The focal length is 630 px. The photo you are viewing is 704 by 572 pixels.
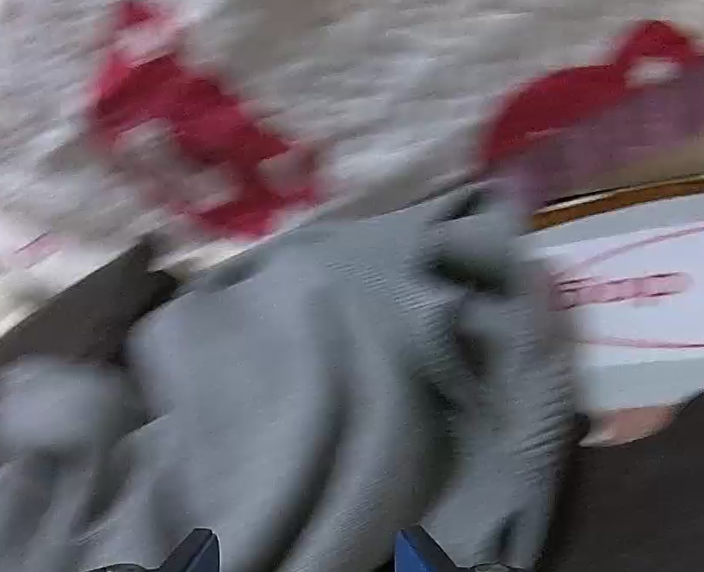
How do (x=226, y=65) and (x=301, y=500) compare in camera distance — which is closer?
(x=301, y=500)

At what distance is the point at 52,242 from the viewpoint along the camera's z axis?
30.16 inches

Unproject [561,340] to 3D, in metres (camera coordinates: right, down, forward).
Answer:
(0.119, 0.028, 0.351)

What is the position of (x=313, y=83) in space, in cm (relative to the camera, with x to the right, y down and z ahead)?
(-2.6, -15.3, 46.6)

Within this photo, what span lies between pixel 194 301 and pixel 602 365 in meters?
0.265

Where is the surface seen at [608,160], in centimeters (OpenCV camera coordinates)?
(17.6, -9.2, 41.5)

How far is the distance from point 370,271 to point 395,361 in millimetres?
73

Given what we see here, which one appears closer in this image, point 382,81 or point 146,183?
point 382,81

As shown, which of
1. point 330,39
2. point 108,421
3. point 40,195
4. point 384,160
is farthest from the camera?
point 40,195

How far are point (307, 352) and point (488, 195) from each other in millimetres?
151

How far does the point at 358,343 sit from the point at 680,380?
0.558 ft

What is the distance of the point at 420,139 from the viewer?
18.44 inches

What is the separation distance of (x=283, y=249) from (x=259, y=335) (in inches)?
3.34

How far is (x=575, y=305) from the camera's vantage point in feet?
1.247

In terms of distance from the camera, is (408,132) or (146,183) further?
(146,183)

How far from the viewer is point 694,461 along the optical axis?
0.861 feet

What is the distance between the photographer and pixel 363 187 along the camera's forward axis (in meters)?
0.521

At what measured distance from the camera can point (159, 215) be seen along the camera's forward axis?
65.2cm

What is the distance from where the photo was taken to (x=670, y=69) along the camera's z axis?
0.351 m

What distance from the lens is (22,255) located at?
2.521ft

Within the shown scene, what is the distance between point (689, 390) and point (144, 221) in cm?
55.9

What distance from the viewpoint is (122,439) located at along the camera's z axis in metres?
0.325

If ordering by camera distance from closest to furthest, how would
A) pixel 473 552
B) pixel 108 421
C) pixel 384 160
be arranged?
pixel 473 552 → pixel 108 421 → pixel 384 160
